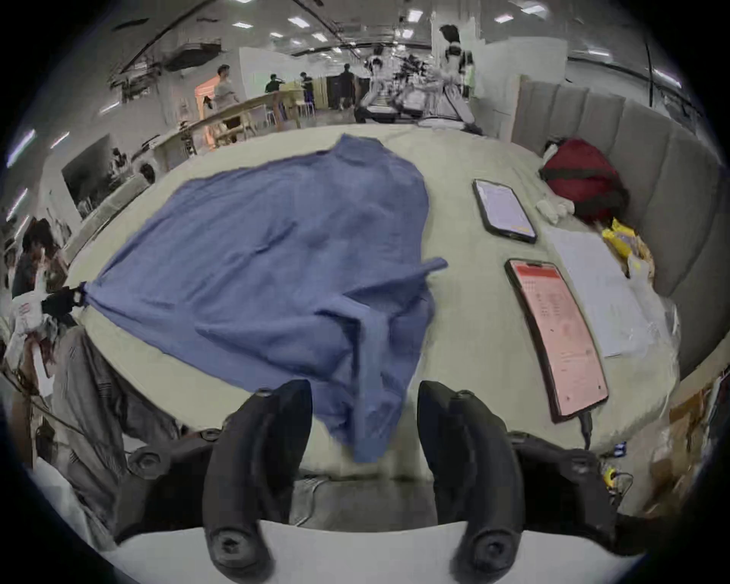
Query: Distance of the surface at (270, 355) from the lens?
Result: 13.9 centimetres
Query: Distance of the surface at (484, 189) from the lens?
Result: 29.9 centimetres
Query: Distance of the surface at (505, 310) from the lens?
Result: 16.5 centimetres
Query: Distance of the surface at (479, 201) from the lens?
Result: 27.9 centimetres
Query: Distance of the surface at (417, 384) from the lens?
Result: 13.5 centimetres
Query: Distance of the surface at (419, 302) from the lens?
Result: 16.6 centimetres
